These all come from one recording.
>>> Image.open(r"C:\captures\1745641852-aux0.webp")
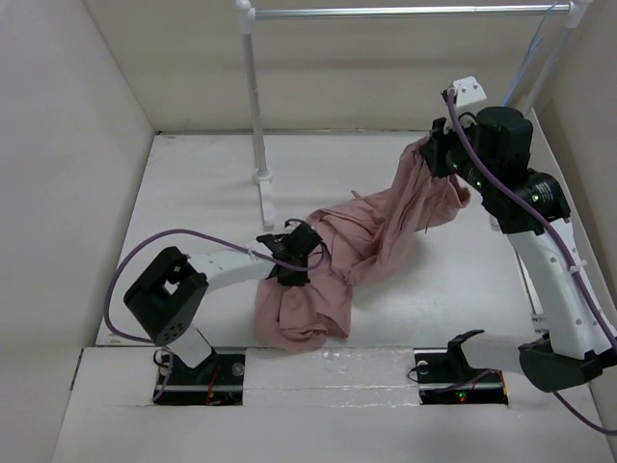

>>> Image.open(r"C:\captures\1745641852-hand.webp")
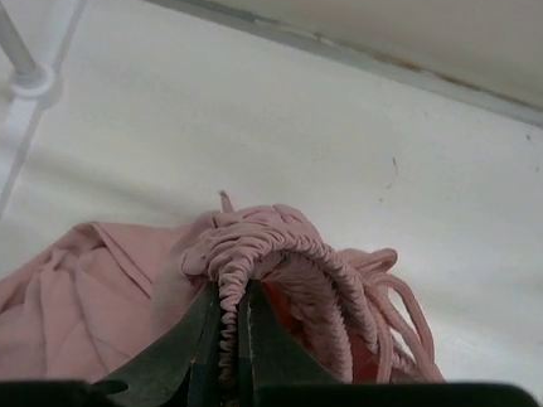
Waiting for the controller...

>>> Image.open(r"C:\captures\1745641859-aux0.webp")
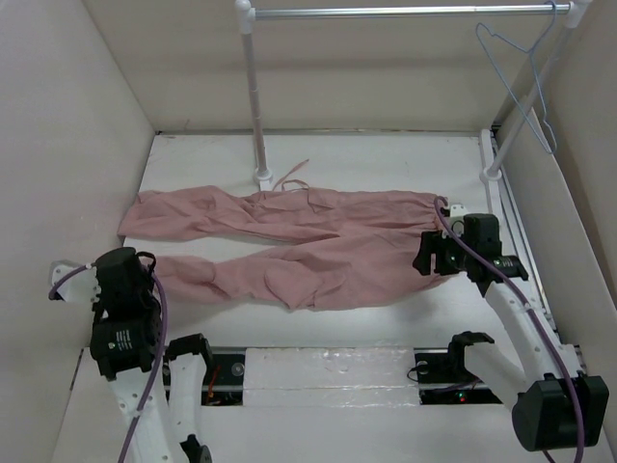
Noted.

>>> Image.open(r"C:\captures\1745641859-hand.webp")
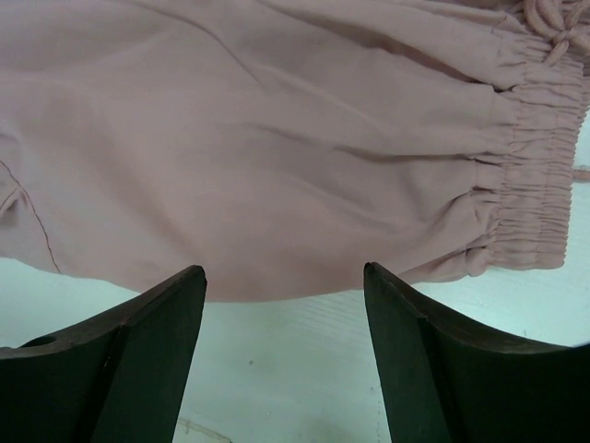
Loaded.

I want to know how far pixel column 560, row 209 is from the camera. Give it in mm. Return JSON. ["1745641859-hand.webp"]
{"estimate_mm": 199}
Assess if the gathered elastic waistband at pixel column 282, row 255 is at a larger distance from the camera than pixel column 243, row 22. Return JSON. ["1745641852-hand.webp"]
{"estimate": false}
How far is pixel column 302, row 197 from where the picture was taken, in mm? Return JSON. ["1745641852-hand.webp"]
{"estimate_mm": 588}
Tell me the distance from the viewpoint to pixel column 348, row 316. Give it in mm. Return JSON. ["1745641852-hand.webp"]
{"estimate_mm": 163}
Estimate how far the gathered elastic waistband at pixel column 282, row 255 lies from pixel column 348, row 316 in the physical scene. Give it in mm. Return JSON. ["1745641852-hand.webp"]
{"estimate_mm": 34}
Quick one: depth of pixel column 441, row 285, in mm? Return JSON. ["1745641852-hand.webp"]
{"estimate_mm": 556}
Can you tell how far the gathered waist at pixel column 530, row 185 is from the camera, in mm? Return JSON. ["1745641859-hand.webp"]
{"estimate_mm": 196}
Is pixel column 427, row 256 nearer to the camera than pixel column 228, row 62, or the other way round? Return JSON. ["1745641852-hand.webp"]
{"estimate": "pixel column 427, row 256"}
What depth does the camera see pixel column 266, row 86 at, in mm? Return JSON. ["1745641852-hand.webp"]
{"estimate_mm": 644}
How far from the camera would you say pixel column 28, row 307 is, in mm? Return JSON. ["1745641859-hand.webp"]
{"estimate_mm": 309}
